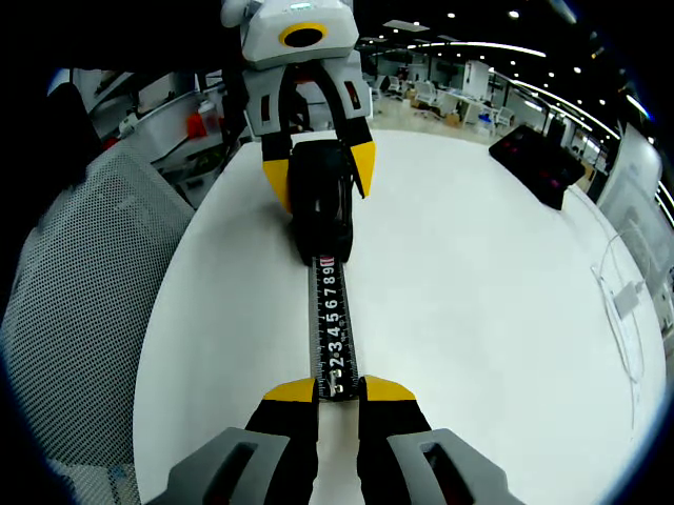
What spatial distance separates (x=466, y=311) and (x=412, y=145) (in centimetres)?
33.2

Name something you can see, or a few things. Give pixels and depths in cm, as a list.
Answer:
- case [321,205]: 15.8 cm
- blade [332,327]: 13.8 cm

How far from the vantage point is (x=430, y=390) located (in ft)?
0.381

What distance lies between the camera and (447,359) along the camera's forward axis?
128mm

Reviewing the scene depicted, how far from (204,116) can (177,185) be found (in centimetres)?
60.9

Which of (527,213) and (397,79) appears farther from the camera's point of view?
(397,79)

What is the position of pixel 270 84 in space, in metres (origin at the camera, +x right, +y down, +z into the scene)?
(-0.053, -0.141, 0.124)

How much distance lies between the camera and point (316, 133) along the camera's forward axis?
0.466m

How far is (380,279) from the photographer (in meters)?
0.170

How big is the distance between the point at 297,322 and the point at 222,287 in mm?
74

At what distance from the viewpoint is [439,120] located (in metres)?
2.917

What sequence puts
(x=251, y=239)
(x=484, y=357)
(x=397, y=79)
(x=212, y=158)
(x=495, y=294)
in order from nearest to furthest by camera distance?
(x=484, y=357), (x=495, y=294), (x=251, y=239), (x=212, y=158), (x=397, y=79)

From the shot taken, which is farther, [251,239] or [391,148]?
[391,148]

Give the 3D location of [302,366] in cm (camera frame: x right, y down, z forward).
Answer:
(-2.3, 6.3, 13.0)

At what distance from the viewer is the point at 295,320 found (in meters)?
0.150

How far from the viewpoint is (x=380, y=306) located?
15.6 cm

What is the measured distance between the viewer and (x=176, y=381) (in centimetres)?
11.6

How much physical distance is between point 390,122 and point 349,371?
3.299m
